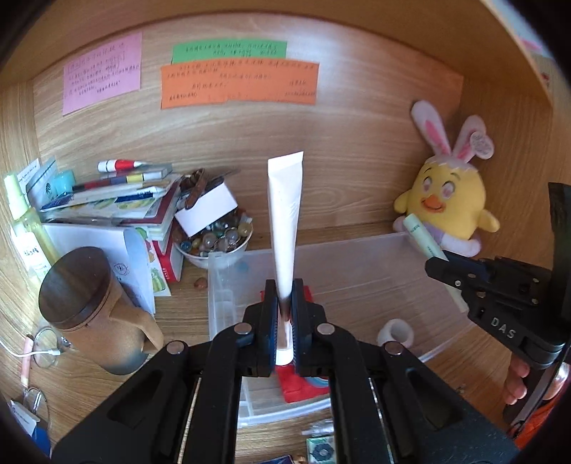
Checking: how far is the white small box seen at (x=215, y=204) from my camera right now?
9.7 inches

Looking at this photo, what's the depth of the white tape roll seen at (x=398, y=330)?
8.0 inches

